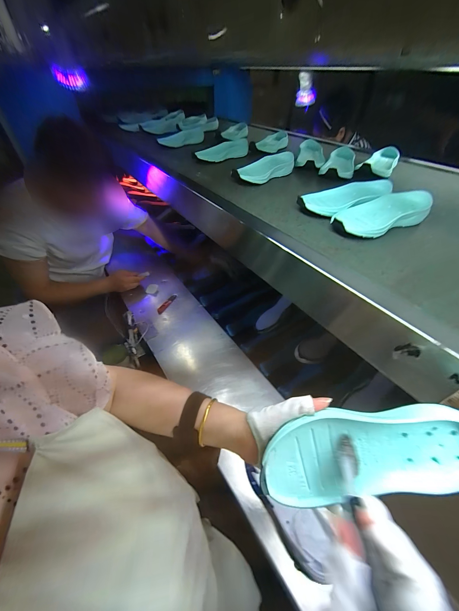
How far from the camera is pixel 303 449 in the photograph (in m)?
0.259

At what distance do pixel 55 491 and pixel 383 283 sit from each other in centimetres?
42.9

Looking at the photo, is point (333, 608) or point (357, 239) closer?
point (333, 608)

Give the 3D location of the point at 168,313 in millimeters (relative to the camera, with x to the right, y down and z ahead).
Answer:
(-223, 26, 835)

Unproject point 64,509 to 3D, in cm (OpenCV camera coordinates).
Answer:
(-11.5, 14.1, 15.8)

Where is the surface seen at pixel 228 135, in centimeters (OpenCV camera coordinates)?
(-0.5, -72.7, 98.5)

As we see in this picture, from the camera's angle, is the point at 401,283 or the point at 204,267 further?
the point at 204,267

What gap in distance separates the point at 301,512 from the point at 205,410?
35.1cm

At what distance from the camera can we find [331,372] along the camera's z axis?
66.4cm

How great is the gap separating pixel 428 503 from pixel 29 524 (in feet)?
2.206

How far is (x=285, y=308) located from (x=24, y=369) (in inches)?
30.02

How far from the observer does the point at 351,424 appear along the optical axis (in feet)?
0.843

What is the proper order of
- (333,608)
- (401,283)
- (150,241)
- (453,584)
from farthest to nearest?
(150,241)
(453,584)
(401,283)
(333,608)

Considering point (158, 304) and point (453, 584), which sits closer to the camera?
point (453, 584)

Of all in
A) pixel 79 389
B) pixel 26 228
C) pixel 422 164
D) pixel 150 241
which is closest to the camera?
pixel 79 389

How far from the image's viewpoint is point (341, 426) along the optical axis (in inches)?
10.17

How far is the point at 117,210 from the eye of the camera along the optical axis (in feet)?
3.316

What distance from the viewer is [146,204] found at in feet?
4.618

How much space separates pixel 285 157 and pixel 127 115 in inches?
40.75

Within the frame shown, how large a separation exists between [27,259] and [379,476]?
0.965 meters

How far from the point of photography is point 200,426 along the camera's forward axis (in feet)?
0.969

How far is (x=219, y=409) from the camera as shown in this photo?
0.991ft

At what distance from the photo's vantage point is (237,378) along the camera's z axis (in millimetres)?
676
